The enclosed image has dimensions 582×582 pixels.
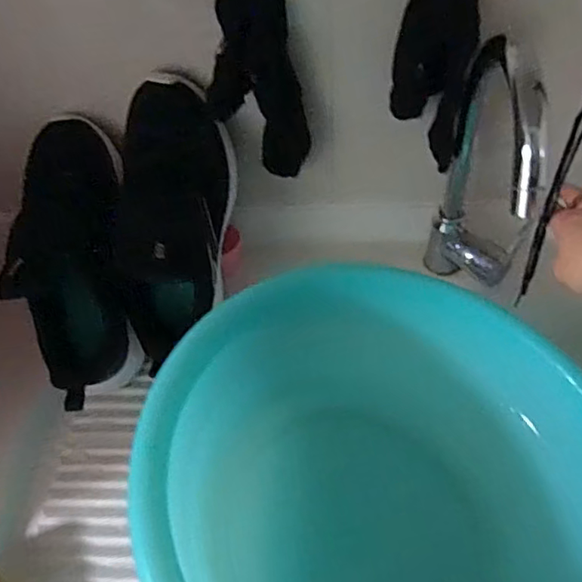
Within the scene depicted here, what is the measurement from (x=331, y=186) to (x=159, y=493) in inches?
16.12

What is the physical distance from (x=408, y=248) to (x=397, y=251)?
0.015 m

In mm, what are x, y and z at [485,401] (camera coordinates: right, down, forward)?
(182, 104, 512)

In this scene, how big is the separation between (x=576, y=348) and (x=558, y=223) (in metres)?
0.270

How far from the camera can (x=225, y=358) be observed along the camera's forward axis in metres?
0.444

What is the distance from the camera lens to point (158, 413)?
36.8cm

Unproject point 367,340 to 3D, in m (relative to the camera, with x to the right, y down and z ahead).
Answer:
(0.072, 0.047, 0.515)

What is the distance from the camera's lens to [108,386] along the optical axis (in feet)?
1.879

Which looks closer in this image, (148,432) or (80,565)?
(148,432)

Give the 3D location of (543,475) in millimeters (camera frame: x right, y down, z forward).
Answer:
(220, 161, 473)

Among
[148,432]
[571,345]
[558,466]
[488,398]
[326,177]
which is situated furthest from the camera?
[571,345]

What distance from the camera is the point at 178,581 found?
315mm

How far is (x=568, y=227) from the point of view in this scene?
1.586ft

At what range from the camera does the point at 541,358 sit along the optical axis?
0.477 meters

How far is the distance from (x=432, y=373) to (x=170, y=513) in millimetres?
282

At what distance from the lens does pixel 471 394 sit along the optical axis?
0.517 metres

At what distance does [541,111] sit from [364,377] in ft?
0.884

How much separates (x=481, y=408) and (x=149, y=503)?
1.051 ft

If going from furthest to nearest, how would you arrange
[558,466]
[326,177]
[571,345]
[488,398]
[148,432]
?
1. [571,345]
2. [326,177]
3. [488,398]
4. [558,466]
5. [148,432]

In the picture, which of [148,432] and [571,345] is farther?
[571,345]

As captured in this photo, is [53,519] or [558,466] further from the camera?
[53,519]

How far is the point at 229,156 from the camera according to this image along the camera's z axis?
1.932ft

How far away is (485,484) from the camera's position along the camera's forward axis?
20.03 inches
